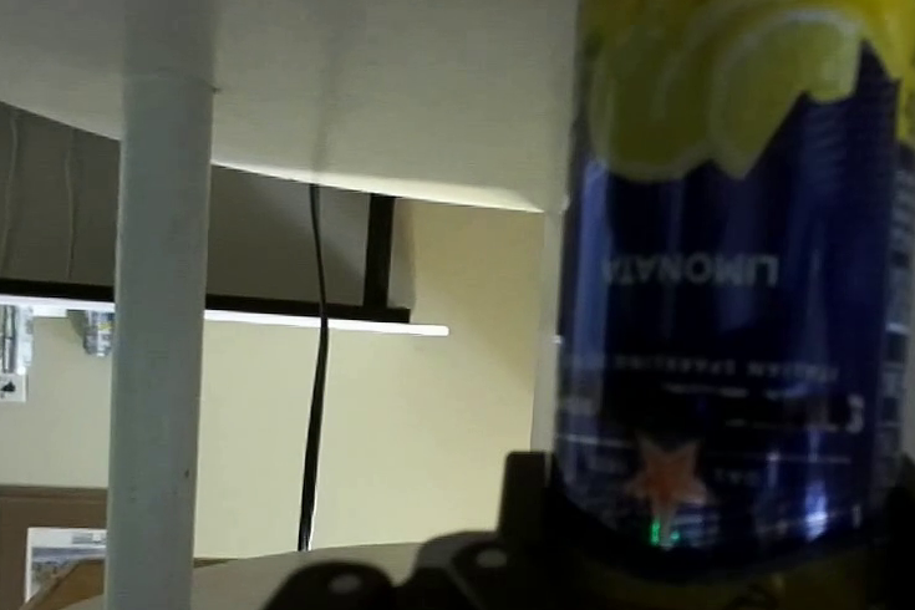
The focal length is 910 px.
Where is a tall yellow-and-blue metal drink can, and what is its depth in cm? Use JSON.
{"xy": [738, 263], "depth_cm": 13.1}
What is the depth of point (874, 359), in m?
0.135
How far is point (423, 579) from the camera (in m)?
0.125
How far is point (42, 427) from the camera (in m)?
2.397
